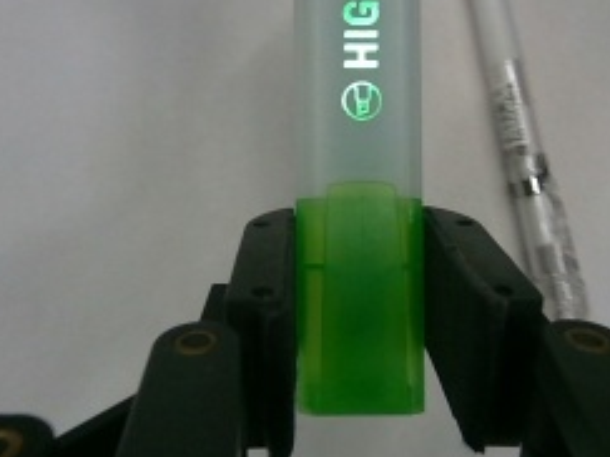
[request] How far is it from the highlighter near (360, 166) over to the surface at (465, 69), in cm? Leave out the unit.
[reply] 11.1
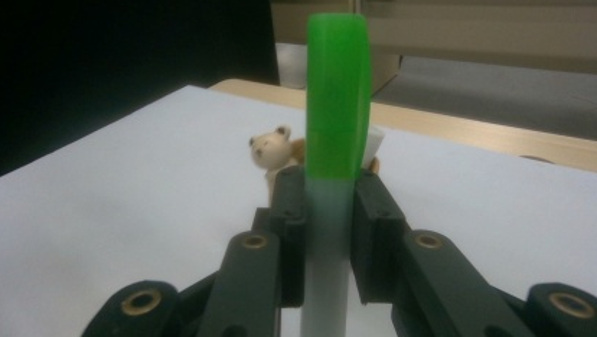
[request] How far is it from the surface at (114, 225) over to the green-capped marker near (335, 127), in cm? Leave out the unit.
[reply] 30.3
